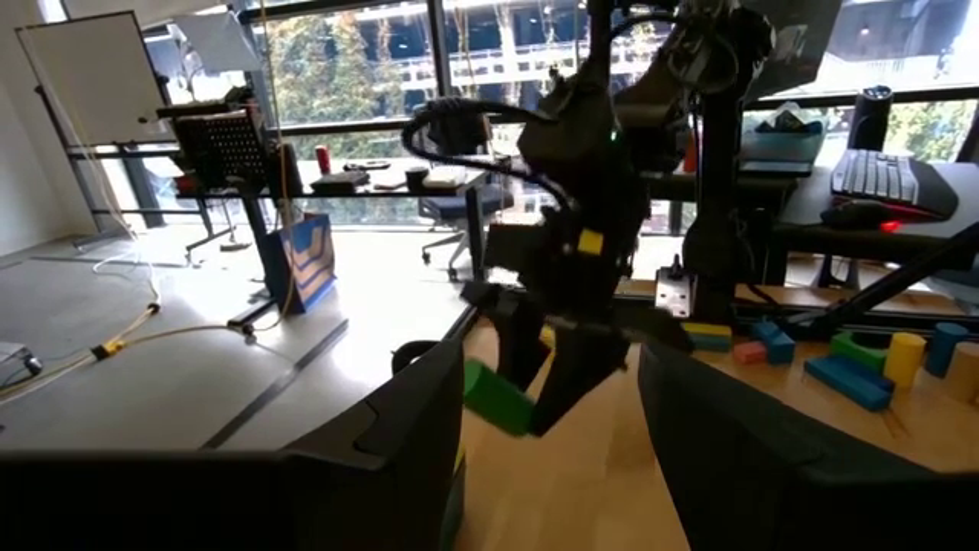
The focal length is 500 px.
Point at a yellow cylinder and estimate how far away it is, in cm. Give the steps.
Location: (906, 352)
Edges: (897, 386), (910, 334)
Size in pixels = √((910 - 897)² + (386 - 334)²) = 54 px
Actual size ≈ 6.3 cm
Distance = focal length · actual size / size in pixels = 500 · 6.3 / 54 = 58.3 cm
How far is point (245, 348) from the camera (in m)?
2.569
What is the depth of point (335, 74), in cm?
356.5
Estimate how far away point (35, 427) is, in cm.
208.4
